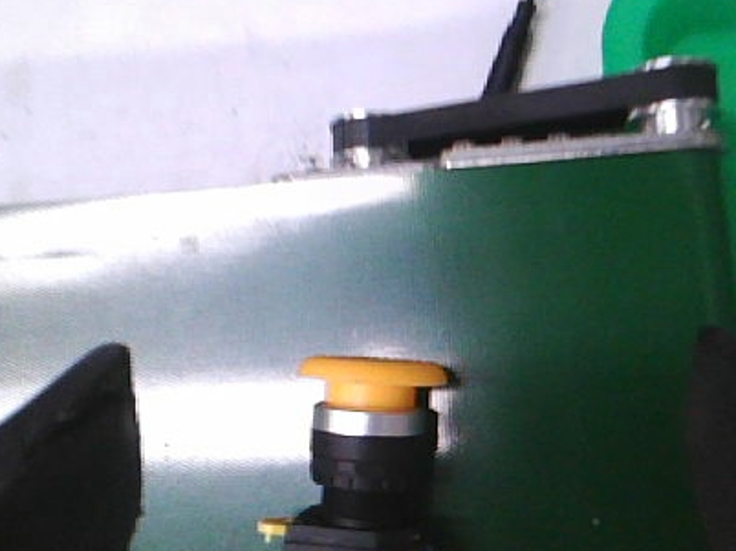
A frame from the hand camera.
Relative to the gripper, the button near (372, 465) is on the left.
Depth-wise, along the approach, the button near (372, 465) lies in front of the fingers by 8 centimeters.
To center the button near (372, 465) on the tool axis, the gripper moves 1 centimeter to the left and 8 centimeters down.
